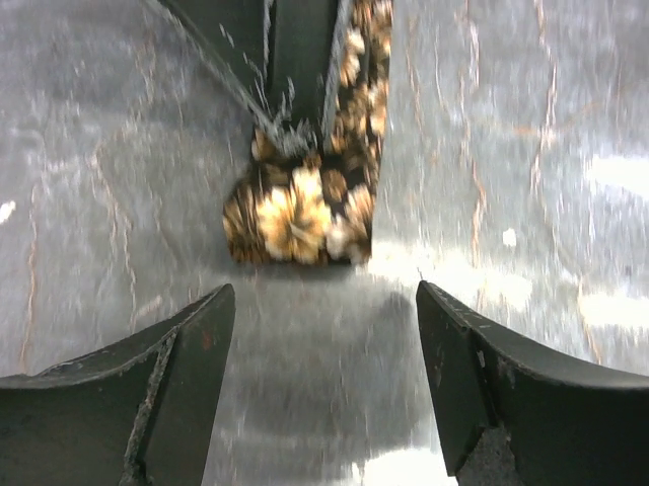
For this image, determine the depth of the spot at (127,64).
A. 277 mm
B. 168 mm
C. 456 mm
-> B. 168 mm
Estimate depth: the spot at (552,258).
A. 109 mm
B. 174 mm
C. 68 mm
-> B. 174 mm
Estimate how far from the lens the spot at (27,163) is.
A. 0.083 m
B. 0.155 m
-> B. 0.155 m
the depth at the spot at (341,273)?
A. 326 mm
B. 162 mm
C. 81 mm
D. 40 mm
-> B. 162 mm
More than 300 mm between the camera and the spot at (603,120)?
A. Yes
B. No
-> B. No
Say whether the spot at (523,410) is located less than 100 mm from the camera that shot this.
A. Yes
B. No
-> A. Yes
